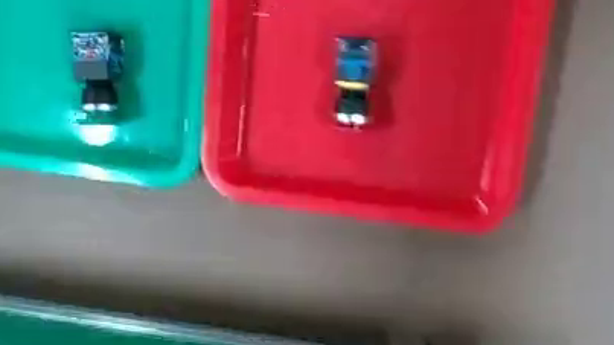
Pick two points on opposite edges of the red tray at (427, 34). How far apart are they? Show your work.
True span ≈ 26.1 cm
Opposite edges: (213, 20), (546, 42)
Span in the image = sqrt((546 - 213)^2 + (42 - 20)^2) = 334 px
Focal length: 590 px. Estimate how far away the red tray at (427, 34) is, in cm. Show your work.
Distance = focal length * true span / span in the image = 590 * 26.1 / 334 = 46.1 cm
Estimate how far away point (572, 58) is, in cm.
47.8
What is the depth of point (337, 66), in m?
0.46
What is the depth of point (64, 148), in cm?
53.1
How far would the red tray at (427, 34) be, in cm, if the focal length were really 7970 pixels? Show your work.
Distance = focal length * true span / span in the image = 7970 * 26.1 / 334 = 622.8 cm
